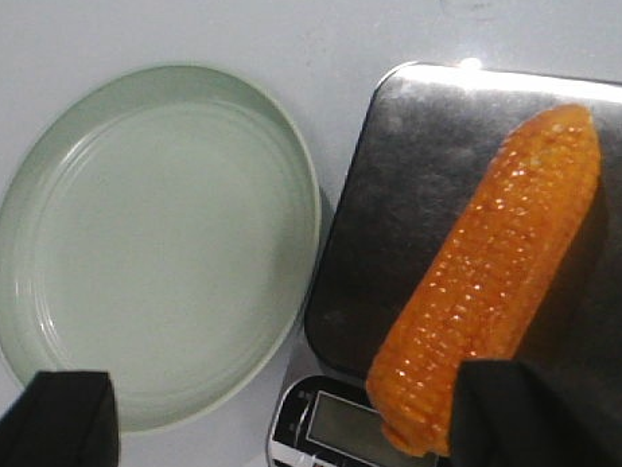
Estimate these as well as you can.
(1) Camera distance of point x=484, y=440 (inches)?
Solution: Approx. 3.8in
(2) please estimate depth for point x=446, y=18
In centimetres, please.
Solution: Approx. 34.6cm
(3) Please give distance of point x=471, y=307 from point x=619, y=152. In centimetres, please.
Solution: Approx. 9.2cm
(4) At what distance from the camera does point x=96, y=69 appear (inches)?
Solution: Approx. 16.4in
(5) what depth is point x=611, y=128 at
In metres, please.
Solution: Approx. 0.266m
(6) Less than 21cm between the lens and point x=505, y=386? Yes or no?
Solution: Yes
